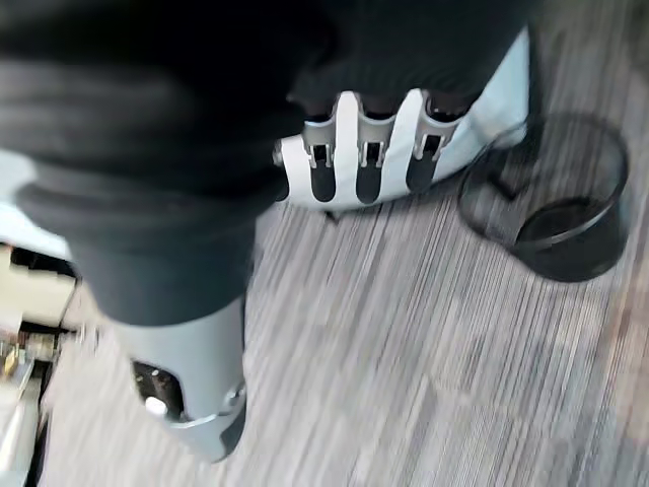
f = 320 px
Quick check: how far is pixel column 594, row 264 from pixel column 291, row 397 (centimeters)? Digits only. 80.1
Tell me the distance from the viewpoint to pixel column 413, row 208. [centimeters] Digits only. 88.3
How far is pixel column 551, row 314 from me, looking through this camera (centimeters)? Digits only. 58.0
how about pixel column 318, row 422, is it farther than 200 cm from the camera No
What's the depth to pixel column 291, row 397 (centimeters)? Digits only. 96.3
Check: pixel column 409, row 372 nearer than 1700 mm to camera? Yes
